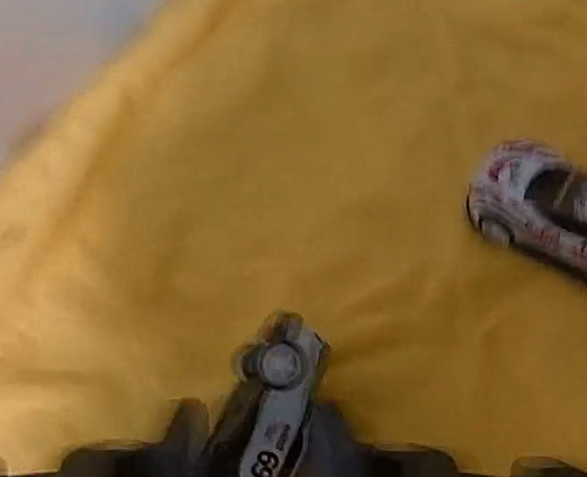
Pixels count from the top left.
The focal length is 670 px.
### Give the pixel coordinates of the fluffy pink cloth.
fluffy pink cloth not visible

### Is the spot at 328,93 nearer the camera than the spot at 472,263, or is it the reverse?
spot at 472,263

